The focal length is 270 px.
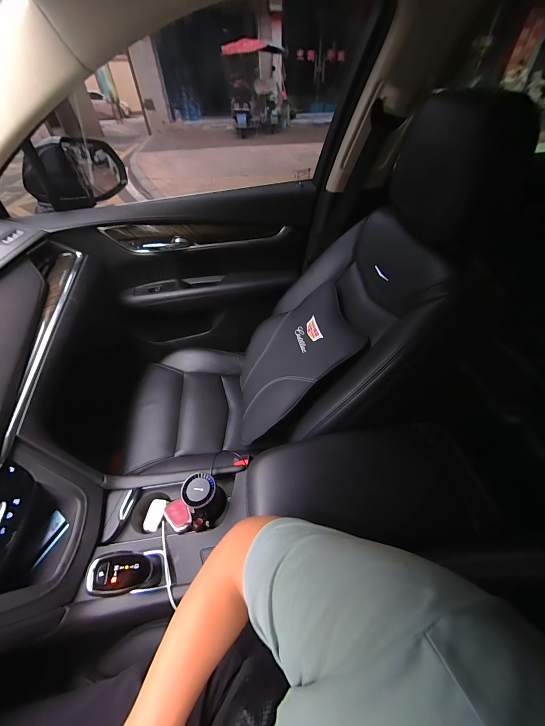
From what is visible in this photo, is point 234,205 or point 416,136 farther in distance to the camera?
point 234,205

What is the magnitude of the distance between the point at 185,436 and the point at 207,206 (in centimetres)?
70.5

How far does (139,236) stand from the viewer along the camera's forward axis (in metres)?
0.833

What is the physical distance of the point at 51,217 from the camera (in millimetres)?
794

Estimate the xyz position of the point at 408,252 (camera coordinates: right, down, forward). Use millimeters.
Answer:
(281, -229, 559)

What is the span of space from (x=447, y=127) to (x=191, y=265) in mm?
816

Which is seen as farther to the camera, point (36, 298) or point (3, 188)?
point (3, 188)

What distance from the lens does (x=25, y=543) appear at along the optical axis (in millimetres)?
443

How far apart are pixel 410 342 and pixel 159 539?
58.3cm

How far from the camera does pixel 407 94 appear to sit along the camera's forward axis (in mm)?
592

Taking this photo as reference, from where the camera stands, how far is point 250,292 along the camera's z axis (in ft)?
3.116

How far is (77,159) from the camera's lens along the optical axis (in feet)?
3.824

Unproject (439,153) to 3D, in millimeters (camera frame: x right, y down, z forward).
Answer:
(296, -372, 479)

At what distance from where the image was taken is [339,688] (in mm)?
144

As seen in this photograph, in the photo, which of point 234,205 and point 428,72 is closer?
point 428,72

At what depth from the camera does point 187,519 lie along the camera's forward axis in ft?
1.730

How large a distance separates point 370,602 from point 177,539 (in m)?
0.461

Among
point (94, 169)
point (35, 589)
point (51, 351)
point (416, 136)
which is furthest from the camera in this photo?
point (94, 169)

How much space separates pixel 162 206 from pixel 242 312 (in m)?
0.408

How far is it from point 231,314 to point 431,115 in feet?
2.464

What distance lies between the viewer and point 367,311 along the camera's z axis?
645 mm

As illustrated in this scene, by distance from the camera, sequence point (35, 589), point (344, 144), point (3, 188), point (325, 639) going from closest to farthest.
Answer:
point (325, 639), point (35, 589), point (344, 144), point (3, 188)

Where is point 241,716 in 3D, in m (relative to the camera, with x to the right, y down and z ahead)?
(-0.036, 0.414, 0.316)
